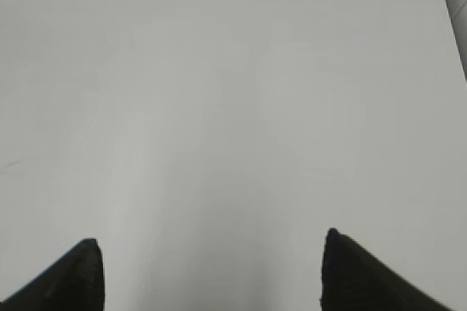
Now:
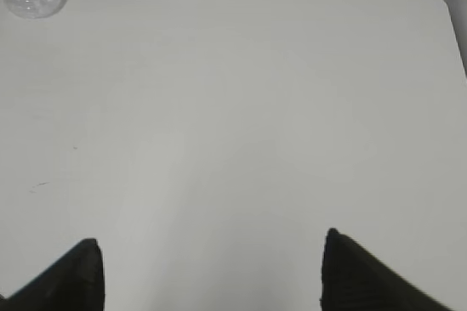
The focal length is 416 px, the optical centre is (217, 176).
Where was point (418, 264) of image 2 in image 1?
[405, 222]
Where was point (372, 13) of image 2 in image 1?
out of view
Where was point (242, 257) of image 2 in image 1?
[229, 228]
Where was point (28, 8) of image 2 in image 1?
out of view
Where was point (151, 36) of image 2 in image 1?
out of view
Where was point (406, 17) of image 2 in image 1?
out of view
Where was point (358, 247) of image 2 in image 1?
on the gripper
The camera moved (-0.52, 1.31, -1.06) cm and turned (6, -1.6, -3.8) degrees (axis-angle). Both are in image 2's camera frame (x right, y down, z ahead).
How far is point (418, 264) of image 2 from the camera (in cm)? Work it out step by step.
Same point in image 1: (405, 222)
Lens distortion: small
With the camera's turn undone = (405, 222) rotated by (-6, 1.6, 3.8) degrees = (418, 281)
Parallax in y = 281 - 264 = 17 px
Pixels from centre = 281 - 176 = 105 px
Depth = (focal length * move down - pixels from centre * move ahead) / parallax = (416 * 1.31 - 105 * (-1.06)) / 17 = (544.96 - (-111.3)) / 17 = 656.26 / 17 = 38.6 cm
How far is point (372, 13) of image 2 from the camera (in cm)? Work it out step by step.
Same point in image 1: out of view, so can't triangulate
Depth by eye ~ 61.8 cm
